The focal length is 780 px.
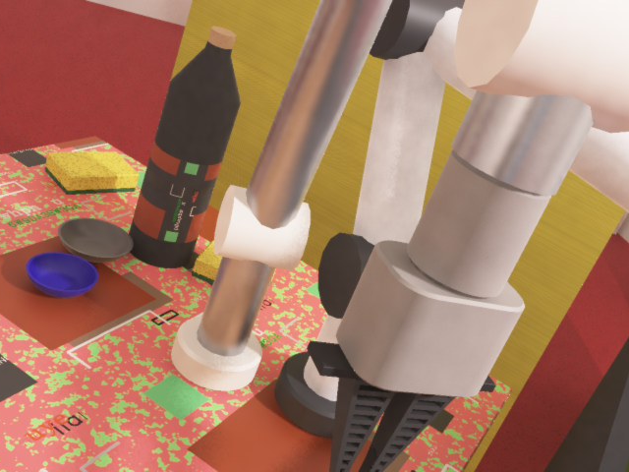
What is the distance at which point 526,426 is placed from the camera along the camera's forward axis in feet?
6.92

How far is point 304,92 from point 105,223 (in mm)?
446

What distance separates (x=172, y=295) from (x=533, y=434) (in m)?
1.42

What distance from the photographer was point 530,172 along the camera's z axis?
1.160 feet

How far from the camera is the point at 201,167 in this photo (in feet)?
3.18

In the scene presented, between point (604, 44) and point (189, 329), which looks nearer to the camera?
point (604, 44)

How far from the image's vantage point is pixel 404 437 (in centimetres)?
45.3

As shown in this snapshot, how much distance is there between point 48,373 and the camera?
0.80 metres

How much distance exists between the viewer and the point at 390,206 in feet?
2.54

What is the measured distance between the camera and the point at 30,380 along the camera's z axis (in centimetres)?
77.9

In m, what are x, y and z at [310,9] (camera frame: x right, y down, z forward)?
(-0.007, -0.364, 1.257)

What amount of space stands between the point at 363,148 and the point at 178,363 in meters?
0.55

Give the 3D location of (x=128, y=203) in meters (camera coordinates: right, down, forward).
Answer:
(-0.270, -0.048, 1.148)

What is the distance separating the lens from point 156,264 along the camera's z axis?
3.364 feet

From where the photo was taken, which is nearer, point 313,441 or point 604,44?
point 604,44

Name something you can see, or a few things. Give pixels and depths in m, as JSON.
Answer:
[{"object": "sponge", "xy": [90, 172], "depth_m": 1.125}, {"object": "bottle", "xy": [187, 155], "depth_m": 0.956}, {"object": "bowl", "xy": [94, 239], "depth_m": 1.026}]

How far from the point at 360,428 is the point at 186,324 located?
480 mm
